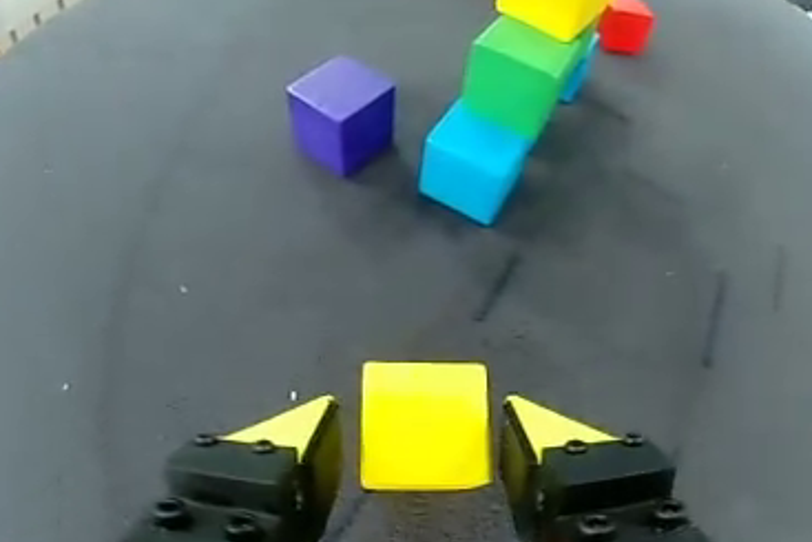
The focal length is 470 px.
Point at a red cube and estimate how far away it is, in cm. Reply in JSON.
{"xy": [627, 23], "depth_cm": 24.3}
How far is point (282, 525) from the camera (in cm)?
6.3
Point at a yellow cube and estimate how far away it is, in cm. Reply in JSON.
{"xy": [425, 439], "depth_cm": 10.0}
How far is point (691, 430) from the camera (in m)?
0.135
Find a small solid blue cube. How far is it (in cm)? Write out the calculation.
Location: (474, 160)
Endpoints: (428, 139), (512, 189)
Size in the image = √((512 - 428)² + (189 - 139)²) = 98 px
Physical size ≈ 3.3 cm
Depth = focal length · physical size / size in the image = 470 · 3.3 / 98 = 15.8 cm
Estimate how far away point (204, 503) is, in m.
0.062
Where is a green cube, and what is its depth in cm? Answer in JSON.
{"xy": [518, 67], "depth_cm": 13.8}
